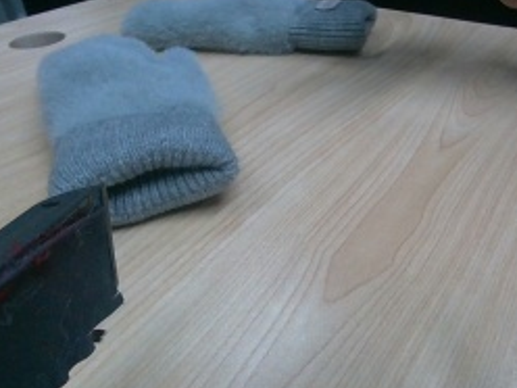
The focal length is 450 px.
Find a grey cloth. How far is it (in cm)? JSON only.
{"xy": [128, 99], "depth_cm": 24.8}
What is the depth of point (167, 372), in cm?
14.8
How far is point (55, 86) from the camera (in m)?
0.258
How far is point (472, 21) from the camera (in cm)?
46.6
